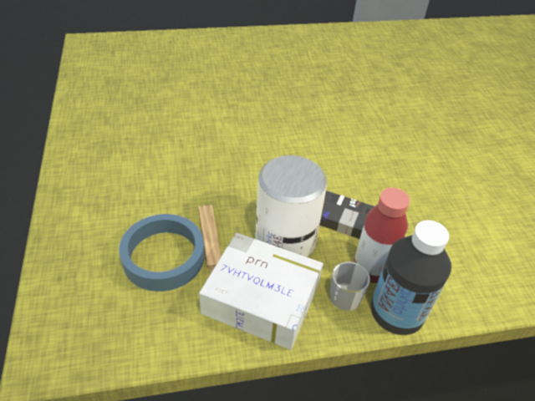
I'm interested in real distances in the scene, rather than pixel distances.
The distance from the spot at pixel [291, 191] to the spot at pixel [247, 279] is 103 millimeters.
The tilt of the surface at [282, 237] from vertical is 0 degrees.
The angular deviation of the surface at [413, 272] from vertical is 33 degrees.
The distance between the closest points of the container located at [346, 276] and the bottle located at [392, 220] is 13 millimeters.
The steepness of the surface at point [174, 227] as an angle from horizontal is 90 degrees.
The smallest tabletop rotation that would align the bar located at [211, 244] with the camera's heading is 15 degrees.
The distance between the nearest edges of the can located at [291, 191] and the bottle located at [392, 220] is 49 millimeters.
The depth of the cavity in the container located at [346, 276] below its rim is 36 millimeters.
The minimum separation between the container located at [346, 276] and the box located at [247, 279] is 13 millimeters.
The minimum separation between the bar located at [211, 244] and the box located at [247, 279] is 6 millimeters.
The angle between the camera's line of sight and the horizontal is 46 degrees.
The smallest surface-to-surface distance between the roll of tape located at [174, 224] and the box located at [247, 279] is 27 millimeters.
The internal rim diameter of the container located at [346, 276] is 37 millimeters.
